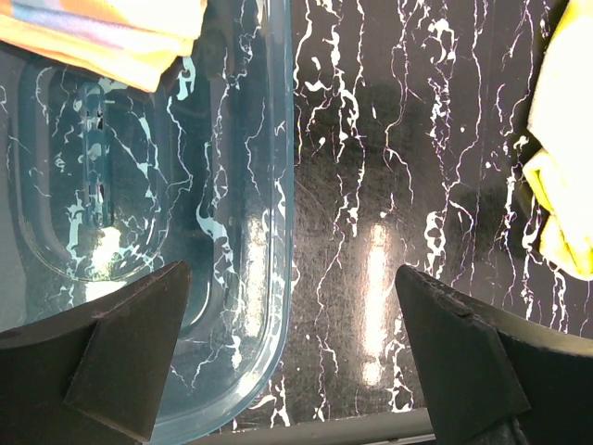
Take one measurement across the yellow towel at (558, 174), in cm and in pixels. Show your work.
Real span ≈ 26.2 cm
Endpoints: (558, 27), (558, 265)
Apparent span = 265 − 27 = 238 px
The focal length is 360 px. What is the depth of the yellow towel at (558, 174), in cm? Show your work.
Distance = focal length × real span / apparent span = 360 × 26.2 / 238 = 39.6 cm
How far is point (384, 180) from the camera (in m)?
0.341
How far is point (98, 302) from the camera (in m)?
0.097
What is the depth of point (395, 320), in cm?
35.3
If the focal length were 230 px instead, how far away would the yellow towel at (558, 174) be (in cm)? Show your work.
Distance = focal length × real span / apparent span = 230 × 26.2 / 238 = 25.3 cm
